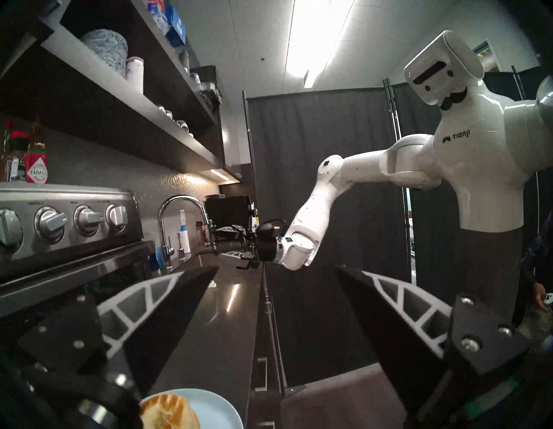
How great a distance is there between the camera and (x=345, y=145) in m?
1.129

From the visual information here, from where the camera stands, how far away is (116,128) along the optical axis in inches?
25.63

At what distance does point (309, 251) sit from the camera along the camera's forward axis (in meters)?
0.618

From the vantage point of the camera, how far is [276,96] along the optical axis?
113.8 centimetres

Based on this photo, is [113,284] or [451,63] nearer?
[451,63]

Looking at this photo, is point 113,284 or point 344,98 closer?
point 113,284

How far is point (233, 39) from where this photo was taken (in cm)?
208.7

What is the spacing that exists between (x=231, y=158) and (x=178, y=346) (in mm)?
1869

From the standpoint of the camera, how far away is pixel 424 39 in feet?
6.899

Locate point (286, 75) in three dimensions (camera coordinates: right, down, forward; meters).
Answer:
(0.167, -2.021, 2.926)

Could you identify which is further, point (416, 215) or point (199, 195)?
point (199, 195)

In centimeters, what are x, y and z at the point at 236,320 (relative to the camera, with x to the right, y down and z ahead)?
(-10.1, 27.5, 52.0)

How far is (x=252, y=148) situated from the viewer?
3.695 ft

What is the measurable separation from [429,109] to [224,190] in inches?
95.12

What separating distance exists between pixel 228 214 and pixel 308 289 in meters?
0.944

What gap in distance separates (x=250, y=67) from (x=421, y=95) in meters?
2.958

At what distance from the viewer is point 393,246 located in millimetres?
1147

